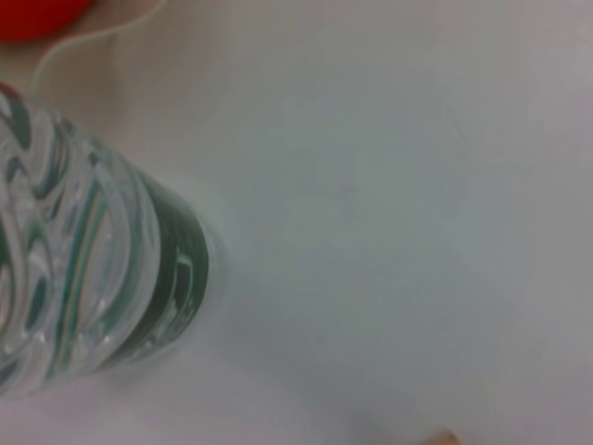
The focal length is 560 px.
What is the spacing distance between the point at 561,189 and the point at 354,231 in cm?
7.6

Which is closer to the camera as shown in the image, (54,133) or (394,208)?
(54,133)

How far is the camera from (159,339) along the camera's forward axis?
0.161 meters

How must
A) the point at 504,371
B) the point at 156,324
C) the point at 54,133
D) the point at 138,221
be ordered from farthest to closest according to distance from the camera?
1. the point at 504,371
2. the point at 156,324
3. the point at 138,221
4. the point at 54,133

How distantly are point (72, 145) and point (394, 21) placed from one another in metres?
0.152

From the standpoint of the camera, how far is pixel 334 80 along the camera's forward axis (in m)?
0.217

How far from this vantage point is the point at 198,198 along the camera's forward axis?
213mm

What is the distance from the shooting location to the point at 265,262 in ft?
0.682

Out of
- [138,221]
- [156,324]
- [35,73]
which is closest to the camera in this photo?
[138,221]

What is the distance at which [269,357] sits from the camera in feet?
0.666

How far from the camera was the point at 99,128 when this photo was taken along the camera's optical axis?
21.9 centimetres

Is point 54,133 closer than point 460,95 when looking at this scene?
Yes

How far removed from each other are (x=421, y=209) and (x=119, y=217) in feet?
0.406

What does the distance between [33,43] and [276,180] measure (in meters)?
0.112

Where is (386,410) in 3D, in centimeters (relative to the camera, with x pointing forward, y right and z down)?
(19.8, 3.4, 6.5)

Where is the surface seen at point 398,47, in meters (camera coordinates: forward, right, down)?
(0.217, 0.042, -0.068)

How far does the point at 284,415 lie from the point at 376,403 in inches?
1.28

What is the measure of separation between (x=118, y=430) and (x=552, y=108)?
196 millimetres

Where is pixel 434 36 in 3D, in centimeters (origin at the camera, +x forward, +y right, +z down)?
(21.7, 5.5, -7.2)

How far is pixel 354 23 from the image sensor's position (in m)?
0.220

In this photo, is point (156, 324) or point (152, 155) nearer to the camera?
point (156, 324)

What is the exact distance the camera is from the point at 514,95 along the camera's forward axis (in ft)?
0.695

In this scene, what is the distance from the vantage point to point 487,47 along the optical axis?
215 mm
